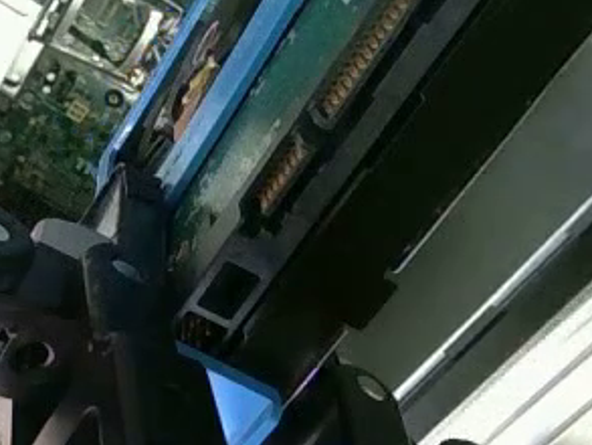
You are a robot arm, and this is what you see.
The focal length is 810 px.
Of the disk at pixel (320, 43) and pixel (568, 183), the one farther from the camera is pixel (568, 183).
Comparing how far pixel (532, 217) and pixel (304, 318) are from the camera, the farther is pixel (532, 217).
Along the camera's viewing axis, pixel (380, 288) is 124 mm out.
